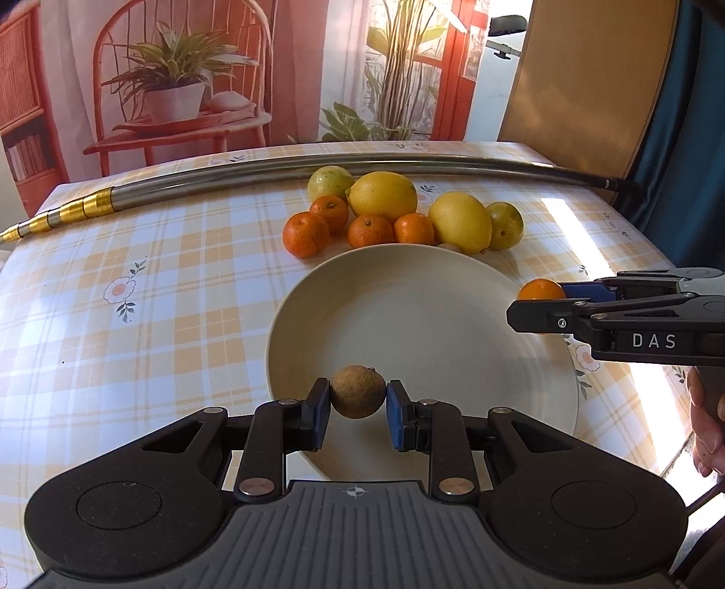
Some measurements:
What's the distance from my viewpoint to the plate located at (408, 290)? Reply in plain English.
The image puts the plate located at (408, 290) at a depth of 10 in.
Which one is closer to the lens, the spot at pixel (601, 504) or the spot at pixel (240, 357), in this image? Reply in plain English.
Looking at the spot at pixel (601, 504) and the spot at pixel (240, 357), what sits nearer the lens is the spot at pixel (601, 504).
Camera-to-spot at pixel (118, 364) range? Reply in plain English.
In this image, the depth of the spot at pixel (118, 364) is roughly 7 in.
between the spot at pixel (266, 478) and the spot at pixel (267, 399) which is further from camera
Reply in plain English.
Of the spot at pixel (266, 478) and the spot at pixel (267, 399), the one sitting further away is the spot at pixel (267, 399).
